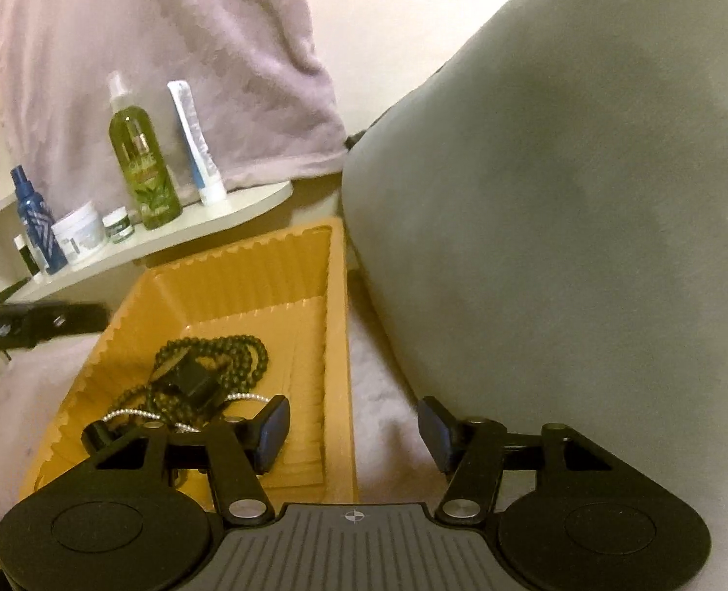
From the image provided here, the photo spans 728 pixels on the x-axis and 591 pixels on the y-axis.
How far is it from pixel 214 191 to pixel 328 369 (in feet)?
0.850

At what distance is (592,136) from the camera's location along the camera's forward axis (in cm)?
9.0

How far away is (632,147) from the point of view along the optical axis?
7.9 centimetres

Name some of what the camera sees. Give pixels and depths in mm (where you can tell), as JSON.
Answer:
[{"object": "grey cushion", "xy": [574, 213], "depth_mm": 101}, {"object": "dark beaded necklace", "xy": [238, 355]}, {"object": "silver chain", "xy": [248, 396]}]

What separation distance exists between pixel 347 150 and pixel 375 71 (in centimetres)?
10.4

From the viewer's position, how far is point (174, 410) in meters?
0.227

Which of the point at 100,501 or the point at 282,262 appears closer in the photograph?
the point at 100,501

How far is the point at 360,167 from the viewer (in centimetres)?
26.0

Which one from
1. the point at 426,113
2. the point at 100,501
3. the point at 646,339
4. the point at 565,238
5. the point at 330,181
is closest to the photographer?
the point at 100,501

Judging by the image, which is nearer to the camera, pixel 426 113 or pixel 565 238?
pixel 565 238

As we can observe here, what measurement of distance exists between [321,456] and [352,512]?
156mm

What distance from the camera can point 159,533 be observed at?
42 millimetres

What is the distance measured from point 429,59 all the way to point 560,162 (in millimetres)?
335

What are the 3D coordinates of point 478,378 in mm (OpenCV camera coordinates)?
(50, 35, 149)

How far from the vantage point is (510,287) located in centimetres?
12.8

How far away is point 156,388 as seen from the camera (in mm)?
237

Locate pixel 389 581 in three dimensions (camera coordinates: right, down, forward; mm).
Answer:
(4, 39, 38)

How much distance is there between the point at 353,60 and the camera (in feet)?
1.134
